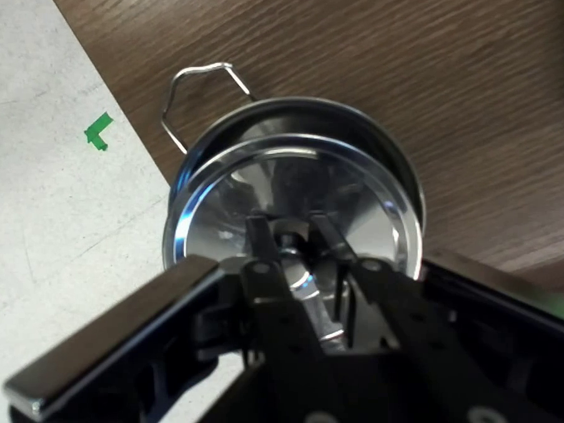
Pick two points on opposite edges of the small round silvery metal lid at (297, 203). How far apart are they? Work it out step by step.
Physical size ≈ 8.9 cm
Edge pixels: (176, 198), (412, 208)
Apparent size = √((412 − 176)² + (208 − 198)²) = 236 px
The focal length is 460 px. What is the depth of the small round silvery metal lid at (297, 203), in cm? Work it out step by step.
Depth = focal length × physical size / apparent size = 460 × 8.9 / 236 = 17.3 cm
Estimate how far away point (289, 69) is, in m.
0.187
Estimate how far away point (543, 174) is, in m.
0.187
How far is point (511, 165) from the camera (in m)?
0.188
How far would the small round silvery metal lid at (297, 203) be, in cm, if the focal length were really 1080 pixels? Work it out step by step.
Depth = focal length × physical size / apparent size = 1080 × 8.9 / 236 = 40.7 cm
